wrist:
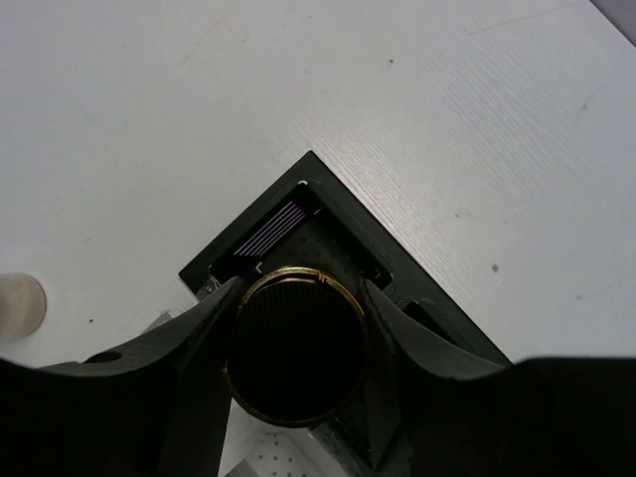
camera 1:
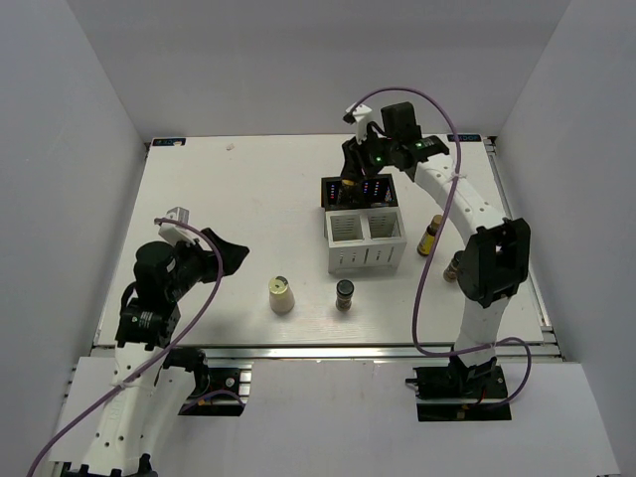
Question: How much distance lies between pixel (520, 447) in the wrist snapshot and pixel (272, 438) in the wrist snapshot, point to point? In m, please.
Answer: The segment joining pixel (520, 447) in the wrist snapshot and pixel (272, 438) in the wrist snapshot has a length of 0.215 m.

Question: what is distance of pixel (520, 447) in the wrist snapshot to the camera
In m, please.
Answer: From the look of it, pixel (520, 447) in the wrist snapshot is 0.038 m from the camera.

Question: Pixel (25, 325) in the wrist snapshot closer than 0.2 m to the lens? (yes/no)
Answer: no

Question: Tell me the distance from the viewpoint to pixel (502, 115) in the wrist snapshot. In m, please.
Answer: In camera coordinates, pixel (502, 115) in the wrist snapshot has a depth of 0.345 m.

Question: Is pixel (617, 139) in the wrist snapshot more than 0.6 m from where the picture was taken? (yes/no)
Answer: no

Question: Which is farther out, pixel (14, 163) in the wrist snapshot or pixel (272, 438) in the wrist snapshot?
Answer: Between pixel (14, 163) in the wrist snapshot and pixel (272, 438) in the wrist snapshot, the greater distance from the camera belongs to pixel (14, 163) in the wrist snapshot.

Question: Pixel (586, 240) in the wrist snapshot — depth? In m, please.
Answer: Pixel (586, 240) in the wrist snapshot has a depth from the camera of 0.333 m.

